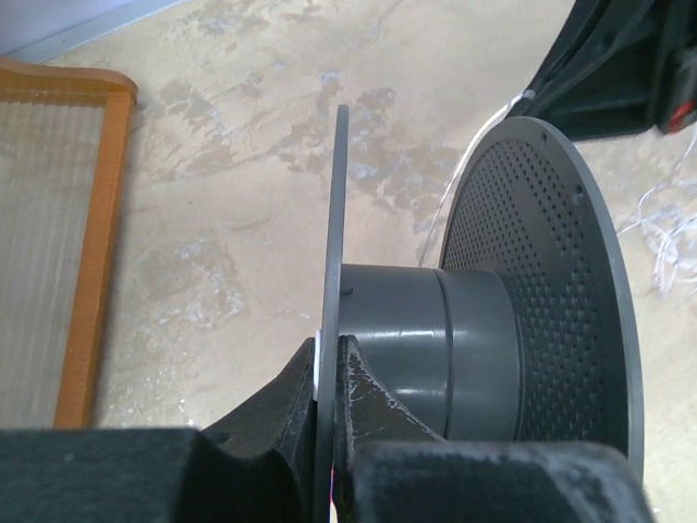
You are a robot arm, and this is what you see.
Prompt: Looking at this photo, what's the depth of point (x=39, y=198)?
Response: 0.394 m

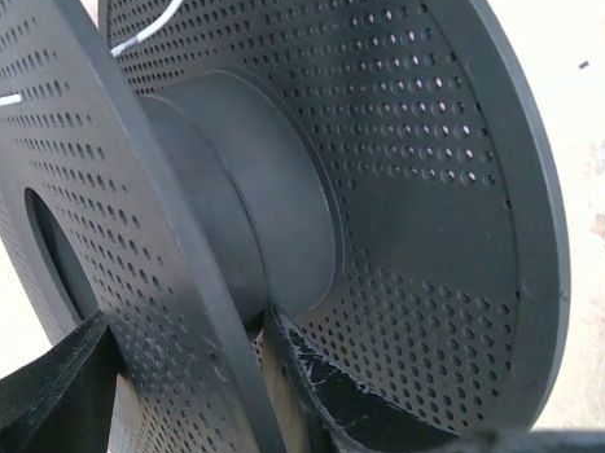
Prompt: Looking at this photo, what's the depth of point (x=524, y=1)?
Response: 0.317 m

